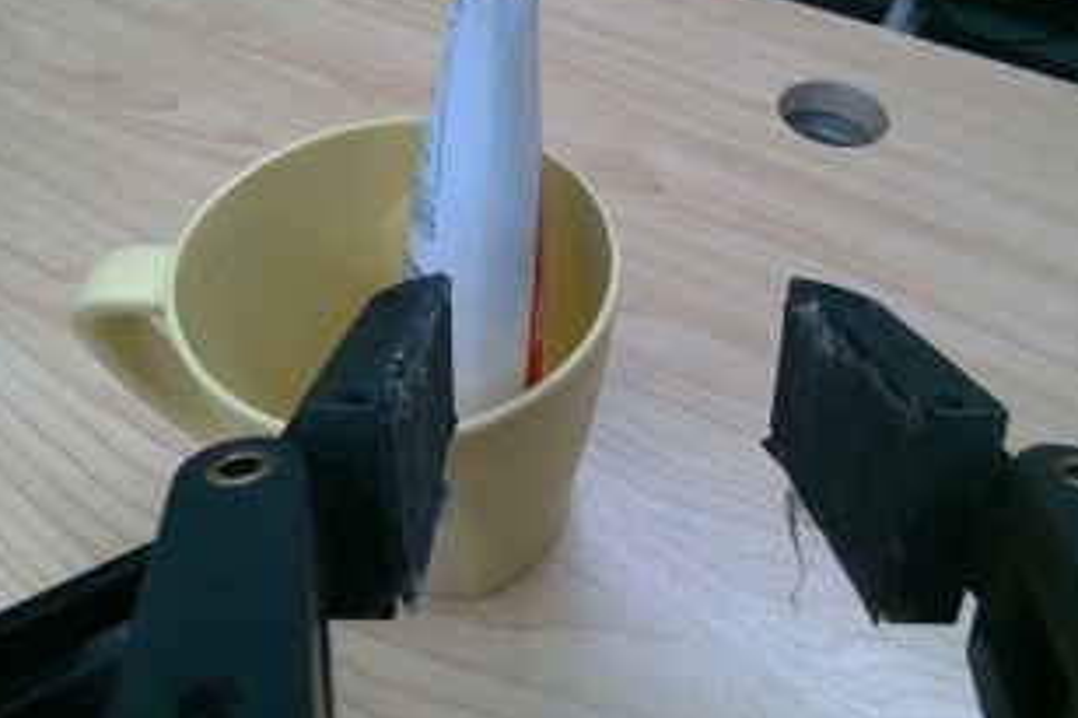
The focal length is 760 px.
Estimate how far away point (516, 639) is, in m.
0.20
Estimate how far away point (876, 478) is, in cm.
8.0
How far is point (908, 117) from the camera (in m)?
0.34
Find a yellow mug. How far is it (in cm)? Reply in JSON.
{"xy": [292, 274], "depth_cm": 18.1}
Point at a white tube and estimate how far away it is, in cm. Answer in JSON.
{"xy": [491, 155], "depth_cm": 12.8}
